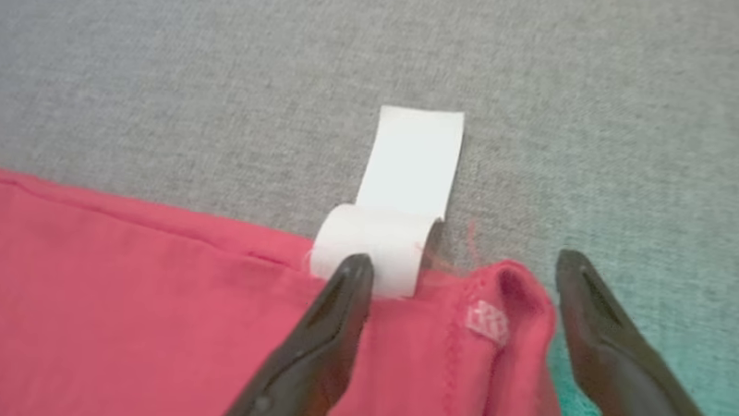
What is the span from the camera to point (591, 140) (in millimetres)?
122

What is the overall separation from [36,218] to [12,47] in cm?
9.0

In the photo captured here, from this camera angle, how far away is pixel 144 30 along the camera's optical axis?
7.20 inches

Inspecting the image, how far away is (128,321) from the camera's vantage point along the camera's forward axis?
0.410 ft

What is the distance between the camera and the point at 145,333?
0.402 feet

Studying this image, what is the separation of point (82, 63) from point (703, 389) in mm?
217

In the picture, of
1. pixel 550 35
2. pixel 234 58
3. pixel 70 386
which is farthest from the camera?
pixel 234 58

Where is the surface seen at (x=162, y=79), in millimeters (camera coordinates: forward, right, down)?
(167, -67, -42)

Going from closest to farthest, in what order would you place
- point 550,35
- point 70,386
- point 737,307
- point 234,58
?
point 737,307 < point 70,386 < point 550,35 < point 234,58

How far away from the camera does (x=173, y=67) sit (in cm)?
16.9

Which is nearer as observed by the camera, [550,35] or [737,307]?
[737,307]

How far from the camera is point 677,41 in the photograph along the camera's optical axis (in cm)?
13.3

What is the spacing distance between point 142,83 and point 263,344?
104 mm

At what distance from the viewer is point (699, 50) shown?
0.129 metres

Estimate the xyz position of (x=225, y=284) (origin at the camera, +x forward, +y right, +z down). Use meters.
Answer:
(0.123, -0.036, 0.019)

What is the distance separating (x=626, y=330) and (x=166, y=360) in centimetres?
10.5

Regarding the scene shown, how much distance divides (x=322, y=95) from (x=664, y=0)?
120 mm

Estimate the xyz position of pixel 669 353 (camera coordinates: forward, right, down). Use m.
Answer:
(0.094, 0.069, 0.034)

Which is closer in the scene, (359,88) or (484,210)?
(484,210)

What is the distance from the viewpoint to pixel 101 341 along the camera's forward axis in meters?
0.124

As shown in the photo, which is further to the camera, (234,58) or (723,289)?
(234,58)

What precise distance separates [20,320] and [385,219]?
3.91 inches

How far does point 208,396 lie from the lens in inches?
4.35
